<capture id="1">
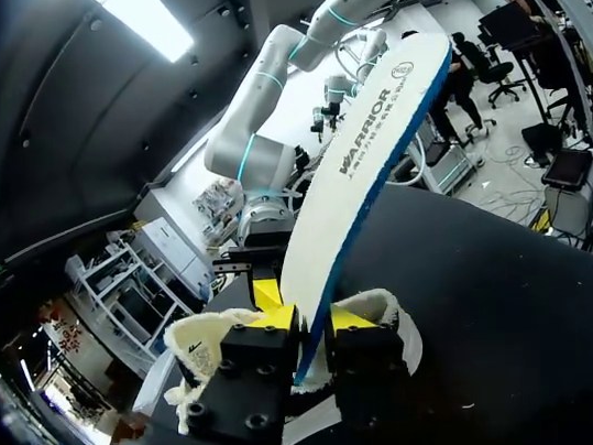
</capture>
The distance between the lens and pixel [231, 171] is 0.39 metres.
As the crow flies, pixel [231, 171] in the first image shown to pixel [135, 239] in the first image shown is 4.02 metres.
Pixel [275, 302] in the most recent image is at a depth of 0.16 metres.
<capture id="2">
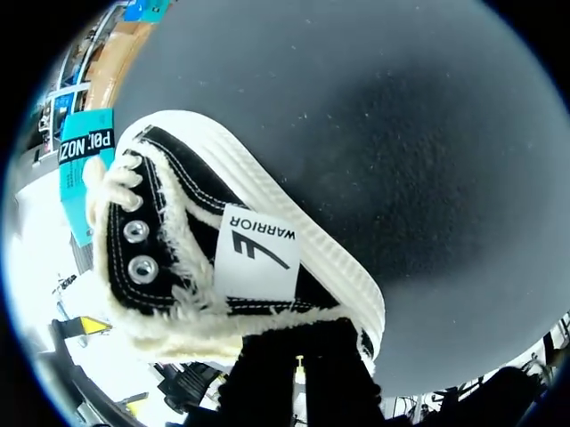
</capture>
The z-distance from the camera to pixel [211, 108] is 0.11 metres.
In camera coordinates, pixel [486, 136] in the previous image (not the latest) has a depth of 1.66 metres.
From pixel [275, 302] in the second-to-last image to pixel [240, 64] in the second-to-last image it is 5.07 metres.
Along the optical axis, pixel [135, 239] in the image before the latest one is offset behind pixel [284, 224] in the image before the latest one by 3.03 metres.
